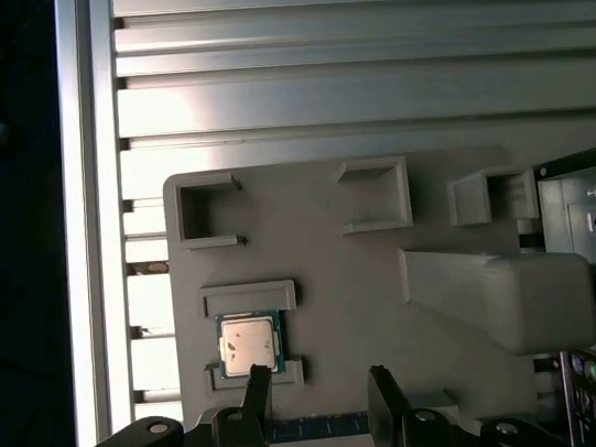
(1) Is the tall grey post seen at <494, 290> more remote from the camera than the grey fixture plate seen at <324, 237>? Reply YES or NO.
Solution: NO
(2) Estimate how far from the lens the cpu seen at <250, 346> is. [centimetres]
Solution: 25.3 cm
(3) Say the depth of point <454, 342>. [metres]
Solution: 0.271 m
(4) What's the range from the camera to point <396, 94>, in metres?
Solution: 0.282 m
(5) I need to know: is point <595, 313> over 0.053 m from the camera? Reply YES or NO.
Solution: YES
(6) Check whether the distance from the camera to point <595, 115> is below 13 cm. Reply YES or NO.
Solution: NO
